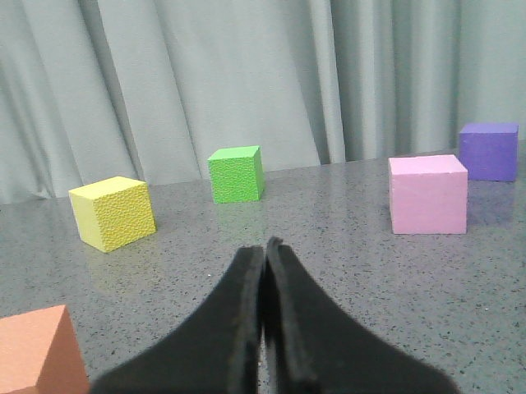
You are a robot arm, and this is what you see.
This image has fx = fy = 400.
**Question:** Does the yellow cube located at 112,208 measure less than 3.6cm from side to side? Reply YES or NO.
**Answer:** NO

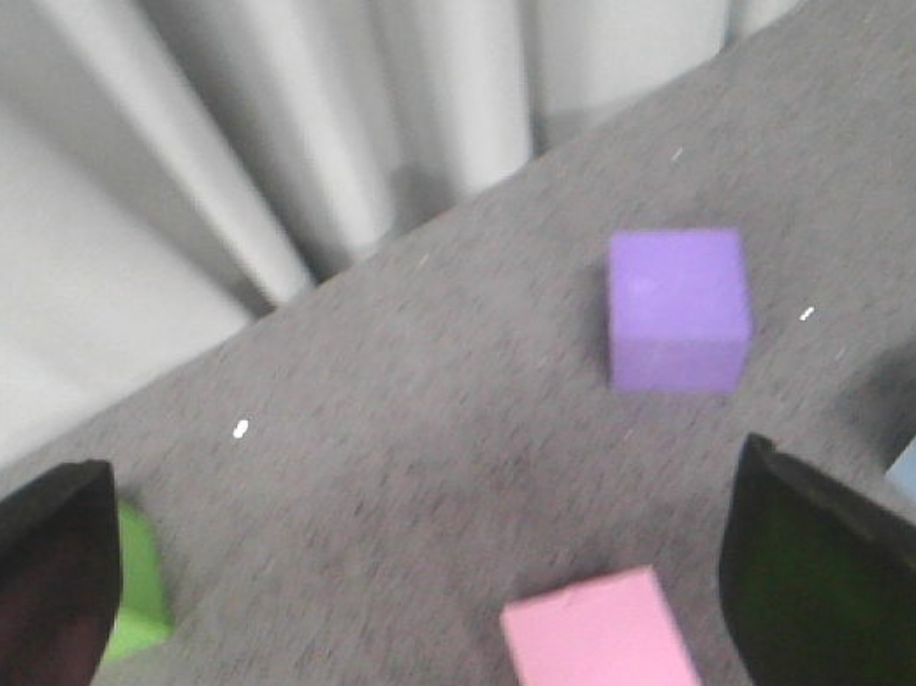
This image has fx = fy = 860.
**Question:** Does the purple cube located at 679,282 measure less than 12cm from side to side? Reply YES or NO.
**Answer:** YES

